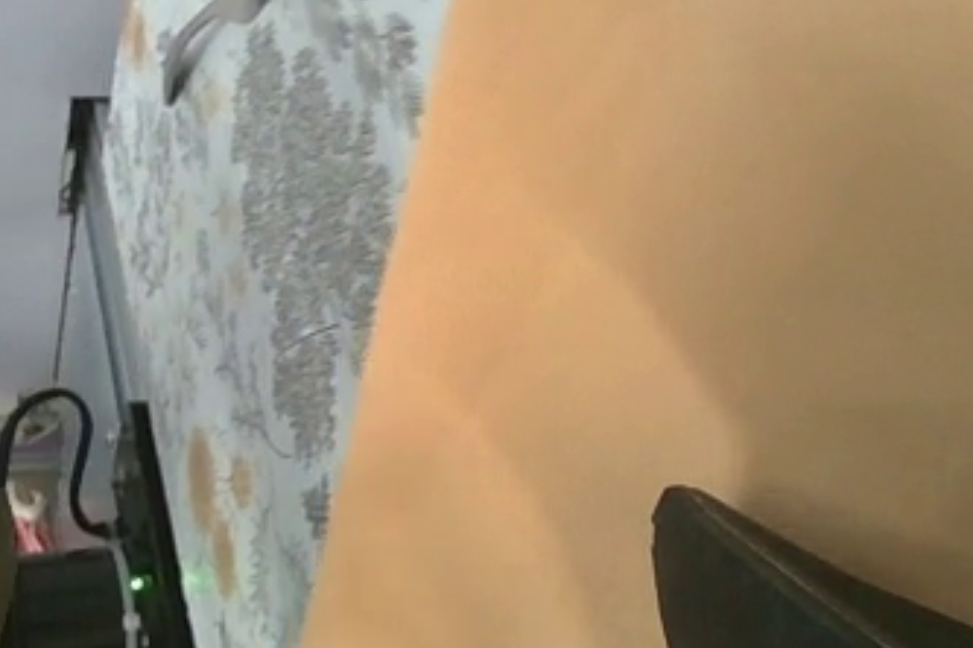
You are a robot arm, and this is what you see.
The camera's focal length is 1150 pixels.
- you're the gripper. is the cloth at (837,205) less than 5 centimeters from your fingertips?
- Nope.
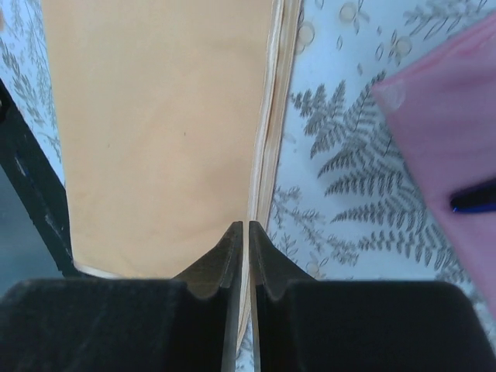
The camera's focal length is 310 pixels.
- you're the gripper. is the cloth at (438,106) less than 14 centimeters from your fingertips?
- Yep.
